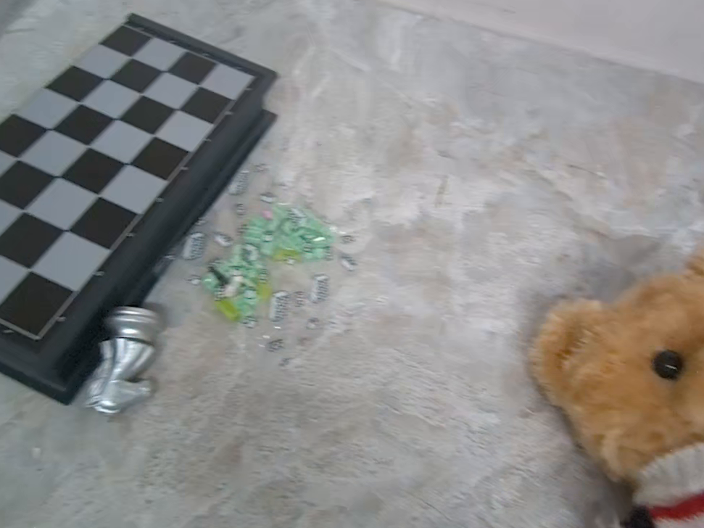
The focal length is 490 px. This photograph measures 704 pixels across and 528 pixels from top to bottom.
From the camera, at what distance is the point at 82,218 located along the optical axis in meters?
0.273

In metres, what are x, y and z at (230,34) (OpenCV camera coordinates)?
(-0.111, -0.193, 0.446)

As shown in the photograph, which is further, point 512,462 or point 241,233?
point 241,233

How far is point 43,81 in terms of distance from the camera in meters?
0.376

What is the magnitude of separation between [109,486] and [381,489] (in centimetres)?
13.7

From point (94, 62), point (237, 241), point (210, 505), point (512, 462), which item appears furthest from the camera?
point (94, 62)

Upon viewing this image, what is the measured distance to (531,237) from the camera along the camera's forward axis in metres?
0.370

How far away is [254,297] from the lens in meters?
0.298

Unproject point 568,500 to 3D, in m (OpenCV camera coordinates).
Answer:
(0.122, 0.125, 0.270)

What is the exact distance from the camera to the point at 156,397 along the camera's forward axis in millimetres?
264

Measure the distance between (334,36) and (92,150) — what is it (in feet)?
0.854

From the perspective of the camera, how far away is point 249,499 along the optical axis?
9.62 inches

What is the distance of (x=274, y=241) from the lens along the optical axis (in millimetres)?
324

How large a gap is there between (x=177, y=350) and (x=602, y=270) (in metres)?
0.304

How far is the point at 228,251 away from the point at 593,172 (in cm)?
31.6

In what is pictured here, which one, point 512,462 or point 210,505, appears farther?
point 512,462

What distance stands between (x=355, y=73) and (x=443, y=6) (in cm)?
17.0

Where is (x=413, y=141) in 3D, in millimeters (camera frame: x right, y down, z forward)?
(50, -94, 408)

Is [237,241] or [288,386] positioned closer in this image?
[288,386]

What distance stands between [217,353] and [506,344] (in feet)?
0.600

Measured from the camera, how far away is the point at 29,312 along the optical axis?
0.785ft

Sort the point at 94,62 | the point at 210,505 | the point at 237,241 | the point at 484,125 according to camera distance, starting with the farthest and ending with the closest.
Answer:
the point at 484,125 → the point at 94,62 → the point at 237,241 → the point at 210,505

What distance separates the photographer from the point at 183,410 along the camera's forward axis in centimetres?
26.3
